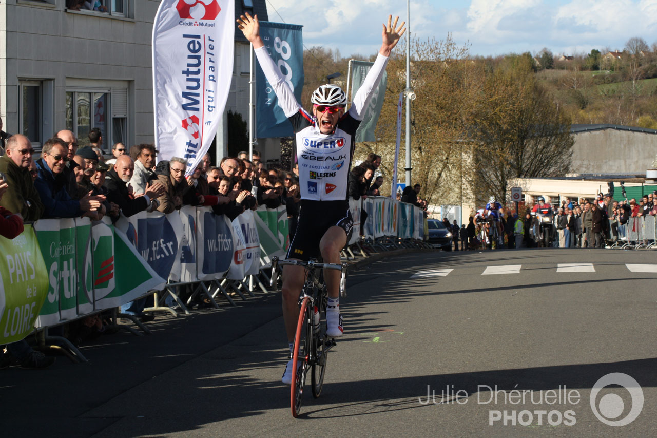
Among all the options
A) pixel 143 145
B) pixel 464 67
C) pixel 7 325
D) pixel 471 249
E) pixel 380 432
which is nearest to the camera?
pixel 380 432

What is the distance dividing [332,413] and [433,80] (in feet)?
180

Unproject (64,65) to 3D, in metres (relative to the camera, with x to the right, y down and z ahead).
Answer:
(-6.21, -3.60, 19.61)

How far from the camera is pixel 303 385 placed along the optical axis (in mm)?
5852

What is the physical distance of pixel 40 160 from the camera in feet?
26.9

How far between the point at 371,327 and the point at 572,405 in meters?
3.97

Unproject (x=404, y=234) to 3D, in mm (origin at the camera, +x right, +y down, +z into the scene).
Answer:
(2694, 562, 29406)

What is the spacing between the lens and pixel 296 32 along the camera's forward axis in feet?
60.6

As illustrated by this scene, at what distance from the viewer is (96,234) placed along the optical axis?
867 centimetres

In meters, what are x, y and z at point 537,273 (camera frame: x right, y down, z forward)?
(4.06, 1.06, 16.14)

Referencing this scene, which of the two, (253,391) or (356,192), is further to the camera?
(356,192)

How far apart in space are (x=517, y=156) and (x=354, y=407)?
207 feet

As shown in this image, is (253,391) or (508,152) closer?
(253,391)

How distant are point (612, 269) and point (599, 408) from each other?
450 inches

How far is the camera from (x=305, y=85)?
53094mm

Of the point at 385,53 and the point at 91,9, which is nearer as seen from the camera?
the point at 385,53

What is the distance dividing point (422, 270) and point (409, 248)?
11.6m

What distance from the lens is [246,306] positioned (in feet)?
39.0

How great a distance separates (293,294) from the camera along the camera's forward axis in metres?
6.25

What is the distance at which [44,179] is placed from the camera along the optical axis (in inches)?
314

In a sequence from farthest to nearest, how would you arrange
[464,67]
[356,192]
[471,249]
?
[464,67], [471,249], [356,192]

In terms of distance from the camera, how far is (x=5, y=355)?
7465mm

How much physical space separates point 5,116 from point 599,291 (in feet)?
41.6
